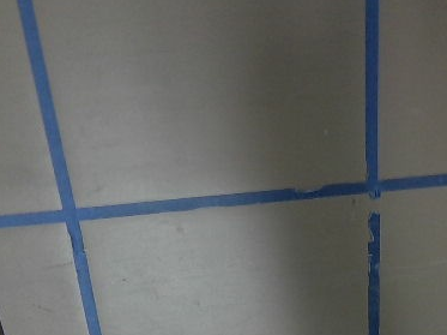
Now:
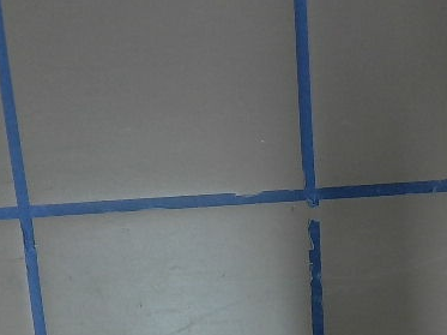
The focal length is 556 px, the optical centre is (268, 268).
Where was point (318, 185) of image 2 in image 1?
[380, 177]
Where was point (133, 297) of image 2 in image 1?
[190, 295]
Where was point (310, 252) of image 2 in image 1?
[370, 244]
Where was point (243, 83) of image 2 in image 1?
[306, 71]
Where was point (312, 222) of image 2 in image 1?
[373, 214]
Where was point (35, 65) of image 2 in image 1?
[73, 54]
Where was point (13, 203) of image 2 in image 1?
[58, 206]
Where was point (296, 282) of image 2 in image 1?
[354, 274]
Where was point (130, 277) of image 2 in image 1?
[186, 276]
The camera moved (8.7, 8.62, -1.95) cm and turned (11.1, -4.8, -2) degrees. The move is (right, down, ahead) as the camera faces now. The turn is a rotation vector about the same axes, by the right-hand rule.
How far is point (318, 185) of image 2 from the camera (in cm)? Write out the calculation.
In image 1: (380, 177)
Lens distortion: small
Without the rotation = (380, 177) rotated by (-11.1, 4.8, 2) degrees = (429, 290)
Parallax in x = 429 - 318 = 111 px
Pixels from centre = 429 - 268 = 161 px
Depth = (focal length · move right - pixels from centre · move ahead) / parallax = (556 · 8.7 - 161 · (-1.95)) / 111 = (4837.2 - (-313.95)) / 111 = 5151.15 / 111 = 46.4 cm
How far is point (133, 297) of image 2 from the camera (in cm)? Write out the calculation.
In image 1: (190, 295)
Lens distortion: small
Without the rotation = (190, 295) rotated by (-11.1, 4.8, 2) degrees = (233, 403)
Parallax in y = 403 - 297 = 106 px
Pixels from centre = 403 - 268 = 135 px
Depth = (focal length · move down - pixels from centre · move ahead) / parallax = (556 · 8.62 - 135 · (-1.95)) / 106 = (4792.72 - (-263.25)) / 106 = 5055.97 / 106 = 47.7 cm
